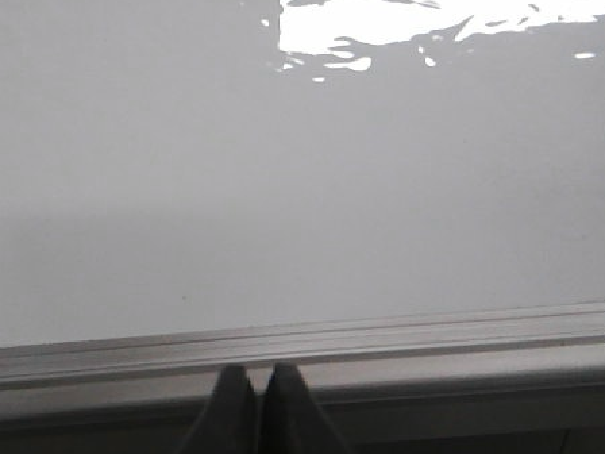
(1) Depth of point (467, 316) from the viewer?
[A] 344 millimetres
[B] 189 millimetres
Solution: B
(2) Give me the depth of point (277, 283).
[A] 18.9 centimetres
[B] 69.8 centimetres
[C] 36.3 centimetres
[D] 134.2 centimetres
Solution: A
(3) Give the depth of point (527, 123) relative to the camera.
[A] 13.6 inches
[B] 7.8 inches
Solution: B
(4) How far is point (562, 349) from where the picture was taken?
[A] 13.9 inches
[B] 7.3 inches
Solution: B
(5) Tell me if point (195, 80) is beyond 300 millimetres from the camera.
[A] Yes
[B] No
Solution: B
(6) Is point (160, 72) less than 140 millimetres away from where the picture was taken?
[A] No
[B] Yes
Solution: A
